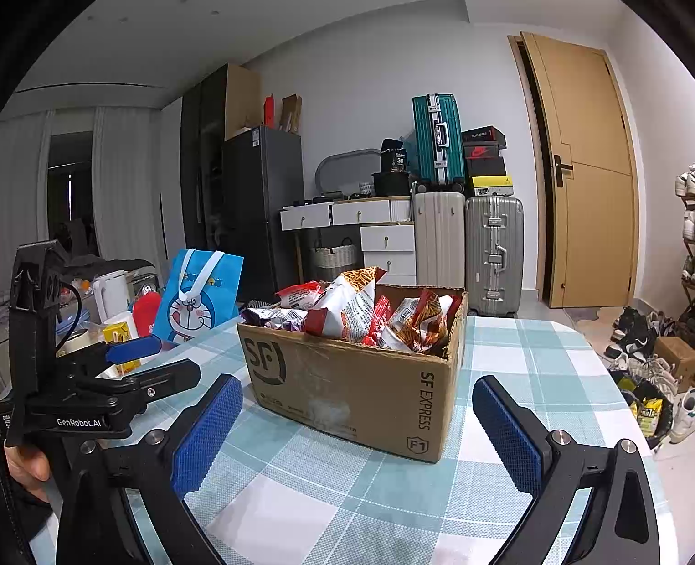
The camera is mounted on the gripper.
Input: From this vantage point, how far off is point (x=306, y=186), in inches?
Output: 93.9 in
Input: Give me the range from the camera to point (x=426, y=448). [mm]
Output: 184 mm
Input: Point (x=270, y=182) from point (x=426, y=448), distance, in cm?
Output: 214.2 cm
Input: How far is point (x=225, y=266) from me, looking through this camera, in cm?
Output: 61.6 cm
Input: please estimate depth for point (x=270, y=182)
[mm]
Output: 2012 mm
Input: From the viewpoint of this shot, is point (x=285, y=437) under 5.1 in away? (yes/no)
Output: no
